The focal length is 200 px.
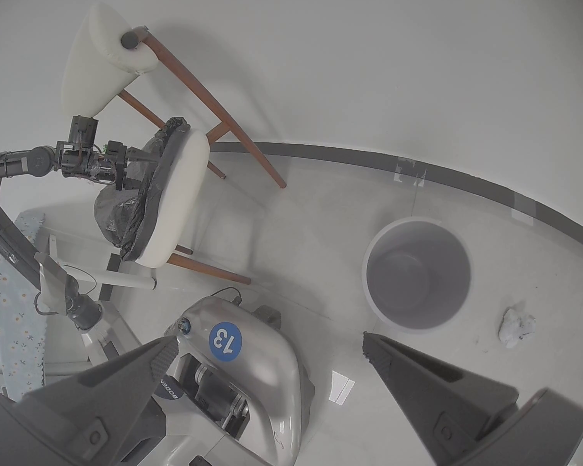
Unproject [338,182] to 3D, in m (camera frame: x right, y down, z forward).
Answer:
(0.165, -0.173, 0.680)

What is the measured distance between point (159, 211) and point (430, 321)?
0.62 m

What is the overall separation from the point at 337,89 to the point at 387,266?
1.635 feet

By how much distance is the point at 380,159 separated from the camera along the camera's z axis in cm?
63.1

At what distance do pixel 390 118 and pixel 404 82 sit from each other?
0.12 m

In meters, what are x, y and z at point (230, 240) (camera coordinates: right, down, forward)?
(-0.232, 0.027, 0.739)

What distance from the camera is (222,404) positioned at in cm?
38.8

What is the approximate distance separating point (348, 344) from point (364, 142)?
24.14 inches

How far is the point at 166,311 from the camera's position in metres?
0.74

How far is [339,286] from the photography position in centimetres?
58.3

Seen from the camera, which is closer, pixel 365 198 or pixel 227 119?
pixel 227 119

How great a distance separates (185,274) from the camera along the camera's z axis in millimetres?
762

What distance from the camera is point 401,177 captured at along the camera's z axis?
622mm

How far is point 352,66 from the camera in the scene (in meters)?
0.36

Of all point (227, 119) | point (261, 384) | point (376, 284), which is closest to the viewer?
point (261, 384)

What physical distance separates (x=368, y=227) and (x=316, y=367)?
17.85 inches

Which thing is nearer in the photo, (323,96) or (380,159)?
(323,96)

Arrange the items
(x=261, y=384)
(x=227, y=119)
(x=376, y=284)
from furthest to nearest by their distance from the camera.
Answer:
(x=376, y=284), (x=227, y=119), (x=261, y=384)

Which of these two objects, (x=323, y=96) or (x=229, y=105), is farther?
(x=229, y=105)

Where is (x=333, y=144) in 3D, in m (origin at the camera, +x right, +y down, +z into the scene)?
(0.155, -0.315, 0.678)

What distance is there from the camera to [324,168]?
712mm

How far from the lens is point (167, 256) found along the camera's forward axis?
0.38 meters

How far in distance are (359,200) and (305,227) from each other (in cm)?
19.8
